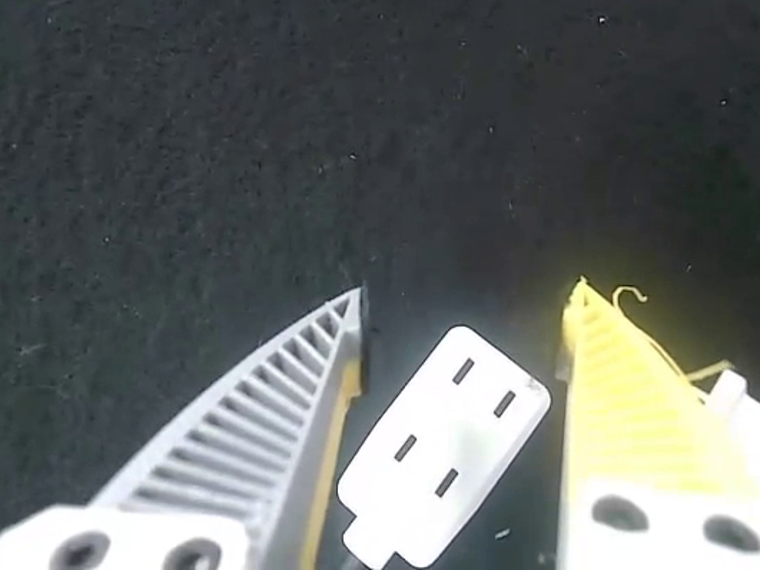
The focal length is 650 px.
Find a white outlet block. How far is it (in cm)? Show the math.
Position in the image: (458, 423)
Edge pixels: (381, 418), (484, 497)
Apparent size = √((484 − 381)² + (497 − 418)²) = 130 px
True size ≈ 2.9 cm
Depth = focal length × true size / apparent size = 650 × 2.9 / 130 = 14.5 cm
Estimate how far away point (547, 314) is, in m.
0.18
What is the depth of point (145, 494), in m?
0.08
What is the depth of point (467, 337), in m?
0.16
